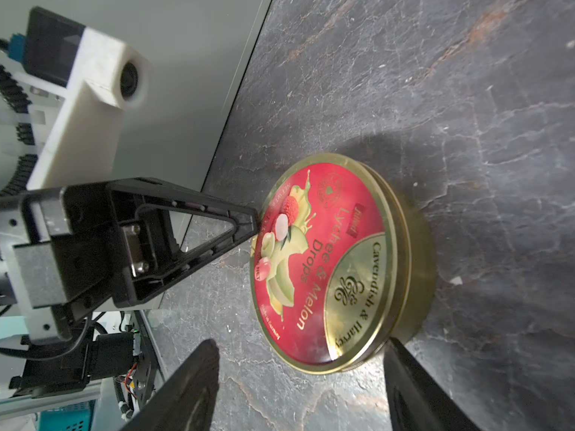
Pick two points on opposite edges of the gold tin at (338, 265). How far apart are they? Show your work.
Physical span ≈ 9.4 cm
Endpoints: (290, 168), (379, 347)
Span in pixels = √((379 − 290)² + (347 − 168)²) = 200 px
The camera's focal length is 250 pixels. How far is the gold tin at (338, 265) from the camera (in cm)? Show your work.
Distance from the camera = focal length × physical span ÷ span in pixels = 250 × 9.4 ÷ 200 = 11.8 cm
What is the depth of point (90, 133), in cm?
14.0
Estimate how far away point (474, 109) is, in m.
0.116
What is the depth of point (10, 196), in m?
0.106
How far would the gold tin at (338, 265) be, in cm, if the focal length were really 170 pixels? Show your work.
Distance from the camera = focal length × physical span ÷ span in pixels = 170 × 9.4 ÷ 200 = 8.0 cm
